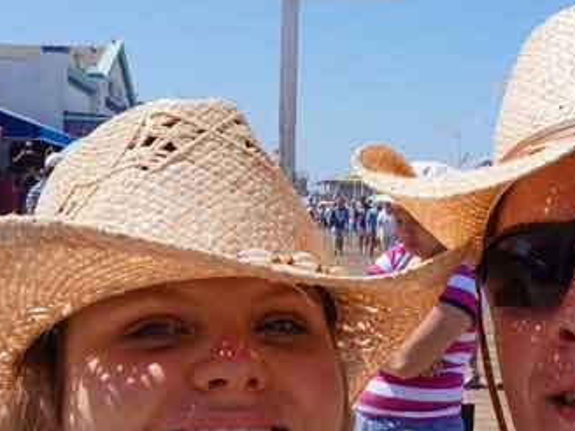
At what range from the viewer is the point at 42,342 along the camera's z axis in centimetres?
181

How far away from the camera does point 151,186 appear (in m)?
1.68

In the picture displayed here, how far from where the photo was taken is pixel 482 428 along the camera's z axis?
29.3 ft

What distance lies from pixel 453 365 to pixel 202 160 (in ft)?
8.21

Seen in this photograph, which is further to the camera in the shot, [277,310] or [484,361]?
[484,361]

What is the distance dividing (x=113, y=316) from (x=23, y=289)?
0.17 metres

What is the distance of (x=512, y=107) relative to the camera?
1696 millimetres

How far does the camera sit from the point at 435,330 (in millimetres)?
3923

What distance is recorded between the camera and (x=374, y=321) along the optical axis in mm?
2020

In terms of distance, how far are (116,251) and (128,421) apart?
224 millimetres

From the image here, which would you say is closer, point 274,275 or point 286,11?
point 274,275

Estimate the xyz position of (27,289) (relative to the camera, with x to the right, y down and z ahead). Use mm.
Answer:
(-372, 108, 1726)

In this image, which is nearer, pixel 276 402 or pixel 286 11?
pixel 276 402

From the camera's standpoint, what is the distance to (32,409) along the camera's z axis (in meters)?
1.81

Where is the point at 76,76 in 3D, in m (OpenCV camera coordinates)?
(-6.95, -4.64, 39.52)

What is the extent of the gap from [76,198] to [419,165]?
149 centimetres

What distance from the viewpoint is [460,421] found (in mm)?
4132

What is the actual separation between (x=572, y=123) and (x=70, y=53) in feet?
133

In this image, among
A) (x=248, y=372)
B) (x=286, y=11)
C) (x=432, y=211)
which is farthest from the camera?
(x=286, y=11)

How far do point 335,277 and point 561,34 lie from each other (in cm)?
48

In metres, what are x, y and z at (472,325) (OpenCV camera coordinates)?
(0.66, 0.39, 4.11)

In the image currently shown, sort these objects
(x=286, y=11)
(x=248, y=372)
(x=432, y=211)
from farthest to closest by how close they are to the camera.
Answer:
1. (x=286, y=11)
2. (x=432, y=211)
3. (x=248, y=372)

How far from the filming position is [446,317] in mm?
3964
